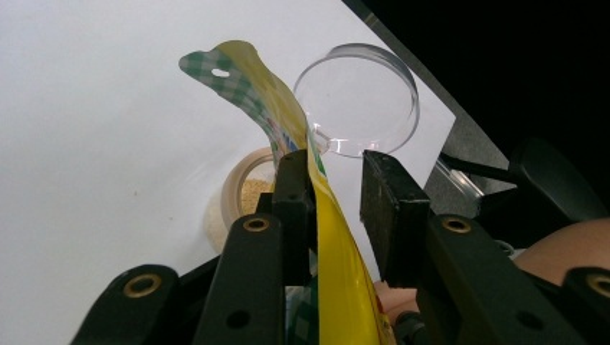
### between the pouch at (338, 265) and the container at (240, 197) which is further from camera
the container

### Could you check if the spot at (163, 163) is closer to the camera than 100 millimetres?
no

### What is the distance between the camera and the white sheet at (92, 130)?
~259 millimetres

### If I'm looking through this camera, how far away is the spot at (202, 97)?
~309 millimetres

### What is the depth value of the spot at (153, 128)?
~280 millimetres

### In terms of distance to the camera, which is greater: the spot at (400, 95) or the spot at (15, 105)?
the spot at (15, 105)

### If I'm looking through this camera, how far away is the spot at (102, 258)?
~237 millimetres

